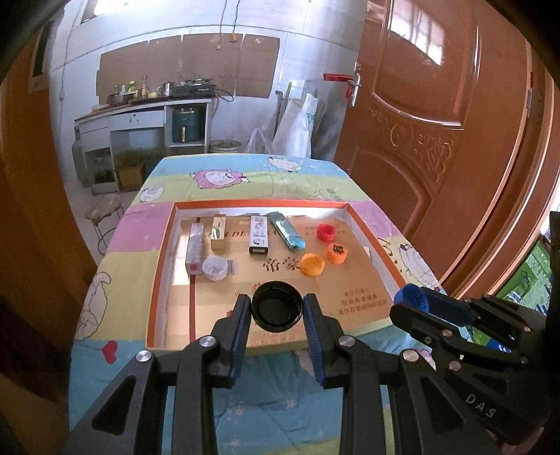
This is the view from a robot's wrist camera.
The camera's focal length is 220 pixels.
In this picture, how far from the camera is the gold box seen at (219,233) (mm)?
283 millimeters
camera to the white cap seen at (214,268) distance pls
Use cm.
24.9 centimeters
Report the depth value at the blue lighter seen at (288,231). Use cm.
31.3 centimeters
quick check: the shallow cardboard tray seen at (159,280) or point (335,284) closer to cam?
The shallow cardboard tray seen at (159,280)
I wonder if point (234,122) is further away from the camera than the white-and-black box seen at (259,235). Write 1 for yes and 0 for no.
1
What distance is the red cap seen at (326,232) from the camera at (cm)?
33.8 centimeters
